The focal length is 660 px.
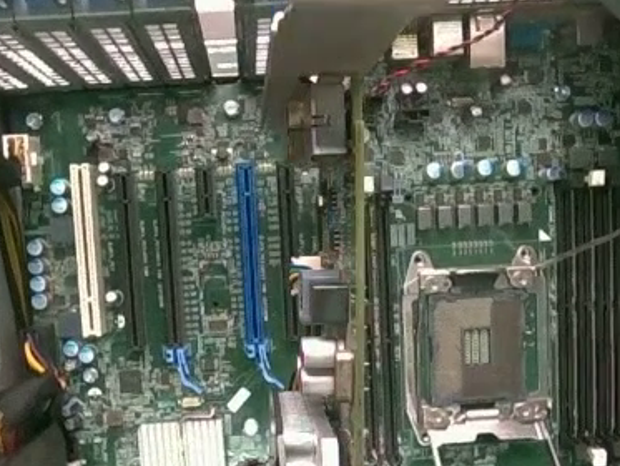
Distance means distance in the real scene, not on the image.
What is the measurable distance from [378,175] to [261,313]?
9.3cm

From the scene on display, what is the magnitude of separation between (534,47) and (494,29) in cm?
4.8

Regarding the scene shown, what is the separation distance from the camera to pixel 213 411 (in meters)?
0.332

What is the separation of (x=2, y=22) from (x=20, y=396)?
0.149m

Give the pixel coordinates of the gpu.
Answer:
(324, 317)

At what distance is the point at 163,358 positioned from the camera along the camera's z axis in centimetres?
33.2

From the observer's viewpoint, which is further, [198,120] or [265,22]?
[198,120]

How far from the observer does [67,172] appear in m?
0.331

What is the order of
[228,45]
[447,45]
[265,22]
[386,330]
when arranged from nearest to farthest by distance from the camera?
[265,22] < [228,45] < [447,45] < [386,330]

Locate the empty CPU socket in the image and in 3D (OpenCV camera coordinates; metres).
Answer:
(479,342), at (0.089, 0.058, 0.348)

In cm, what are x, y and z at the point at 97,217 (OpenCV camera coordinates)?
(-10.8, -0.8, 32.8)

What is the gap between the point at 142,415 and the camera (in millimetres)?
332

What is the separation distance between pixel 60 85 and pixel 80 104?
0.055ft

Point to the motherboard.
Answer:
(172,383)

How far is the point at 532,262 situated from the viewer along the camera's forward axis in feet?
1.147

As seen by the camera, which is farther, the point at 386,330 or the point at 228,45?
the point at 386,330

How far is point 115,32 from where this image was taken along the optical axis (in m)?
0.247

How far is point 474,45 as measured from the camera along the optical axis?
319 mm

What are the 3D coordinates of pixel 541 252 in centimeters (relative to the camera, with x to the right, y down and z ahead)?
(12.1, 1.1, 35.1)

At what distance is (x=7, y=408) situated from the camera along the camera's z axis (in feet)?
0.860
